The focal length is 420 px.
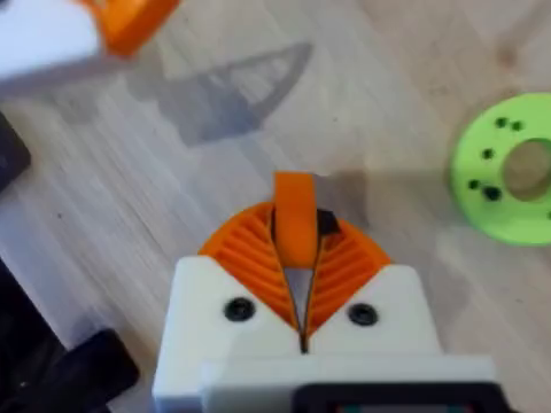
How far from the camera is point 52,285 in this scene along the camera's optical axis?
0.319 meters

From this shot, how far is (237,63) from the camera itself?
27.7 cm

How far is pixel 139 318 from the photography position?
309 mm

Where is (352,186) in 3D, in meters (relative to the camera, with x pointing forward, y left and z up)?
(0.273, -0.051, 0.013)

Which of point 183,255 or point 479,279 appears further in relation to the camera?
point 183,255

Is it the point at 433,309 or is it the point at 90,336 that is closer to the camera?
the point at 433,309

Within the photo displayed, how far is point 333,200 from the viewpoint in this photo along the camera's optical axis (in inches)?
10.87

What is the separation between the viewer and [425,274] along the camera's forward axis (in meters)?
0.271

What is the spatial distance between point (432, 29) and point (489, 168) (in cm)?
9.2

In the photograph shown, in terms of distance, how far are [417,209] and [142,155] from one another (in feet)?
0.622

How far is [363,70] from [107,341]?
253 millimetres

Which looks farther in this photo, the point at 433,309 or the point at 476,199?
the point at 433,309

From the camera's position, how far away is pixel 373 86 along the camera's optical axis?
10.34 inches

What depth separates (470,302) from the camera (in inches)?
10.53

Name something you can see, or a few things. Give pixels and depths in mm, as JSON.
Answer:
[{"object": "bench", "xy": [404, 69], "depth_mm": 258}, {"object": "green disc", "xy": [529, 170], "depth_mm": 249}]

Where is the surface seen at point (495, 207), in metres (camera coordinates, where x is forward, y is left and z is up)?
(0.240, -0.128, 0.000)

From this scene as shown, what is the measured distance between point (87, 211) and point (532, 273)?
30.4 cm

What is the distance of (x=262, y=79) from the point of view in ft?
0.903
